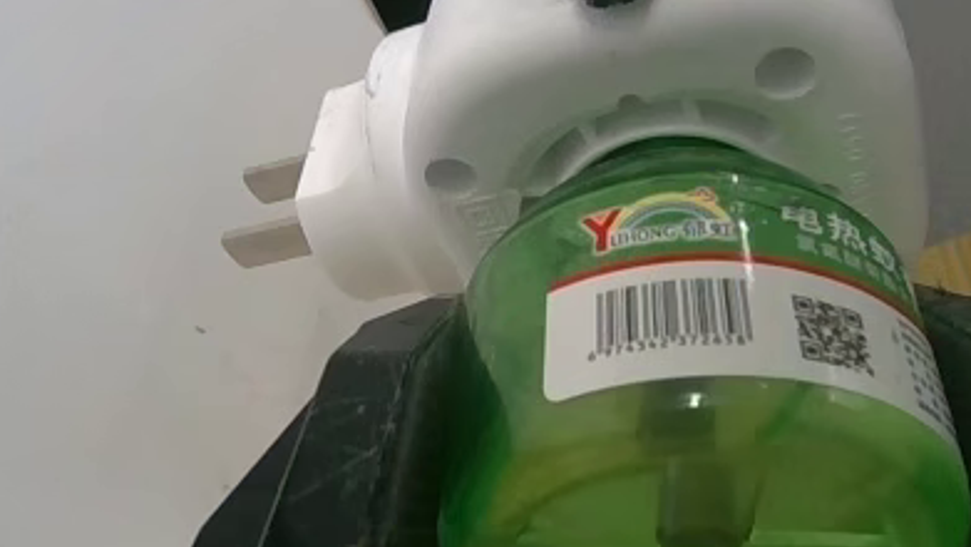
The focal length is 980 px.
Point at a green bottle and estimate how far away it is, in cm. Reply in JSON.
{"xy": [709, 468], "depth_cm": 6.9}
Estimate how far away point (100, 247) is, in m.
0.29
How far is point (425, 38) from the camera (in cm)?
10.1
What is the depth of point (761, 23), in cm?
9.0
